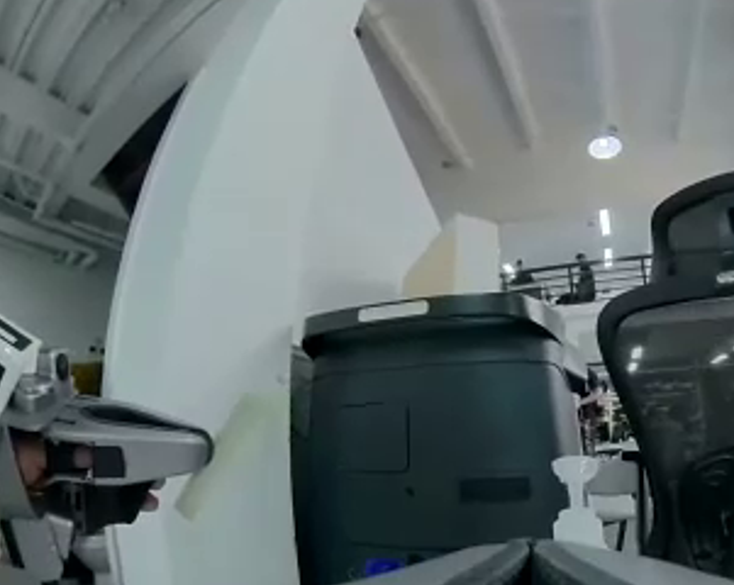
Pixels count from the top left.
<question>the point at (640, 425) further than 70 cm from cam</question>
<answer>no</answer>
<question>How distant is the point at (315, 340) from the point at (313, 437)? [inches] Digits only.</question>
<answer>7.6</answer>
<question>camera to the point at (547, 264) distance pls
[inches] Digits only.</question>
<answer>239.7</answer>
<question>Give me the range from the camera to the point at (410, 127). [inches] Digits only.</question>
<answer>250.0</answer>
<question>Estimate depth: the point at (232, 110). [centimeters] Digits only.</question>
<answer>69.3</answer>
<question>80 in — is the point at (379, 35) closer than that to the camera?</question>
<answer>no</answer>
